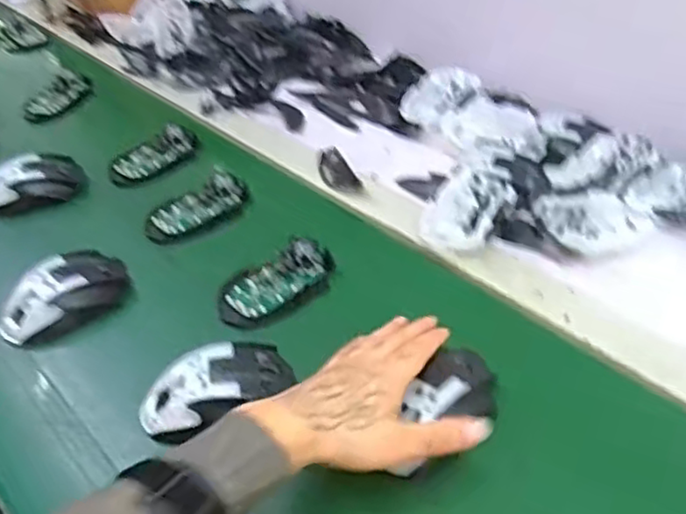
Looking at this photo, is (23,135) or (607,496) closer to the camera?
(607,496)

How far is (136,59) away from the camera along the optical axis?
106.7cm

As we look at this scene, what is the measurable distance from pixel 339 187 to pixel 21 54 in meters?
0.69

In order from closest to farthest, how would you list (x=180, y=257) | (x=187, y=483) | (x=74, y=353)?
(x=187, y=483)
(x=74, y=353)
(x=180, y=257)

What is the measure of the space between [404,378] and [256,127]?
501 mm

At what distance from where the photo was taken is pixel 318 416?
43.2 cm

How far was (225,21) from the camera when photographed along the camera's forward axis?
1061 mm

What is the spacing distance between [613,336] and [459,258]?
0.15 meters

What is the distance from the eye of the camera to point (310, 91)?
943mm

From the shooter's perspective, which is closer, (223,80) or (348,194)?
(348,194)

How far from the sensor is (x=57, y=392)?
579 millimetres

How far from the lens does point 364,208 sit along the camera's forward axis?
2.402ft

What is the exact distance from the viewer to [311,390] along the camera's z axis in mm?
446

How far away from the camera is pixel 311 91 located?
94.2 cm

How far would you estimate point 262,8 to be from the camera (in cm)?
105.5

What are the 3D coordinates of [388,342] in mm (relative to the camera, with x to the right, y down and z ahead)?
(34, 63, 509)

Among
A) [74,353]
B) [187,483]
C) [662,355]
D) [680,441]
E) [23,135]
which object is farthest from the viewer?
[23,135]

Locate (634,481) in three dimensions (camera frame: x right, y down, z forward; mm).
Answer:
(171, 131, 406)

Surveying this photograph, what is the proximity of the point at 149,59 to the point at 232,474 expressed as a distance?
2.716ft

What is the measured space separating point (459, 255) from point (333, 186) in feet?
0.59

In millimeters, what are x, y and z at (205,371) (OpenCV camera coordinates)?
(-104, 86, 527)

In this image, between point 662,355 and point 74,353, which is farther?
point 74,353

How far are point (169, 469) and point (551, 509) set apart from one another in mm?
225
